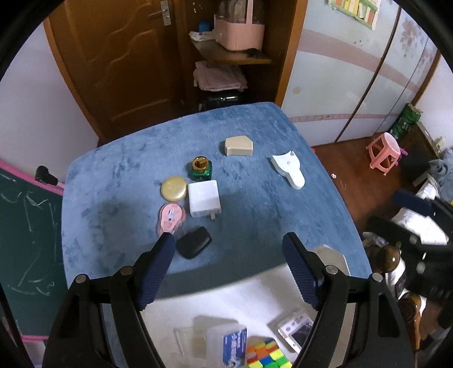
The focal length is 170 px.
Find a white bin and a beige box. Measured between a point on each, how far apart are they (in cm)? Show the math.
White bin: pixel (226, 300), depth: about 24.2 cm
Beige box: pixel (238, 145), depth: about 34.8 cm
Gap across the image: about 27.1 cm
Depth gap = 34.8 - 24.2 = 10.6 cm
Straight-line distance = sqrt(gap across the image^2 + depth gap^2) = sqrt(27.1^2 + 10.6^2) = 29.1 cm
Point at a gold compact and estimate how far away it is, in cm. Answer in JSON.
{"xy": [173, 189], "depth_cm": 31.3}
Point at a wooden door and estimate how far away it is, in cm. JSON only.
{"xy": [127, 57], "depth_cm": 73.0}
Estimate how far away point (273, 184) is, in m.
0.337
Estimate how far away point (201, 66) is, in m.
0.878
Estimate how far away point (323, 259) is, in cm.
23.4
